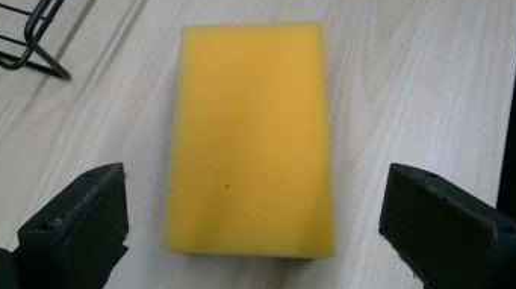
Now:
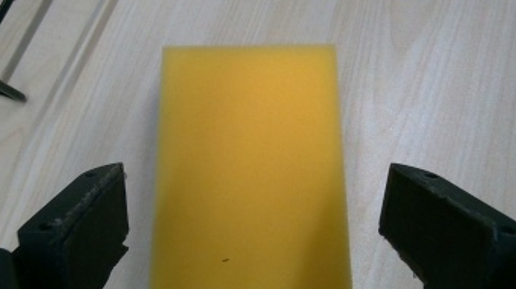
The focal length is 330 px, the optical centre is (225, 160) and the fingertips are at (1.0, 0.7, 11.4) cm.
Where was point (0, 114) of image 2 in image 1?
[49, 90]
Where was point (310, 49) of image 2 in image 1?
[301, 26]
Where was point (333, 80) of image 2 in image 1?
[321, 57]
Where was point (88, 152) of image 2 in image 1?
[118, 119]
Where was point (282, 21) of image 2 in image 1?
[283, 14]
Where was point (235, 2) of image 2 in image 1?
out of view
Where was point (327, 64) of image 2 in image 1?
[315, 40]
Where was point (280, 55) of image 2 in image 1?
[276, 31]
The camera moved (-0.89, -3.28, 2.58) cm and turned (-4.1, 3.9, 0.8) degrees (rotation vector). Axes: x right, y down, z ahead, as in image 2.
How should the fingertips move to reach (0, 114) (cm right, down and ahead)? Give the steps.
In image 1: (49, 90)
Lens distortion: small
Corrected for the turn = (49, 90) rotated by (4.1, -3.9, -0.8) degrees = (14, 64)
Shift in y = 64 − 114 = -50 px
Pixels from centre = 64 − 160 = -96 px
Depth = (focal length × move down − pixels from centre × move ahead) / shift = (330 × (-3.28) − (-96) × 2.58) / (-50) = (-1082.4 − (-247.68)) / (-50) = -834.72 / (-50) = 16.7 cm
Right of the camera ≈ -11.6 cm
Down from the camera ≈ -2.4 cm
Offset = (right, down, depth) − fingertips = (-11.6, -2.4, 16.7) − (1.0, 0.7, 11.4) = (-12.6, -3.1, 5.3) cm
Between the fingers? no
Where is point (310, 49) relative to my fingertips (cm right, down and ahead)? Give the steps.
In image 1: (301, 26)
Lens distortion: small
Corrected for the turn = (301, 26) rotated by (4.1, -3.9, -0.8) degrees = (278, -1)
Shift in y = -1 − 49 = -50 px
Pixels from centre = -1 − 160 = -161 px
Depth = (focal length × move down − pixels from centre × move ahead) / shift = (330 × (-3.28) − (-161) × 2.58) / (-50) = (-1082.4 − (-415.38)) / (-50) = -667.02 / (-50) = 13.3 cm
Right of the camera = (x − centre x) × depth / focal length = (310 − 225) × 13.3 / 330 = 3.4 cm
Down from the camera = (y − centre y) × depth / focal length = (49 − 160) × 13.3 / 330 = -4.5 cm
Offset = (right, down, depth) − fingertips = (3.4, -4.5, 13.3) − (1.0, 0.7, 11.4) = (2.4, -5.2, 1.9) cm
Between the fingers? no
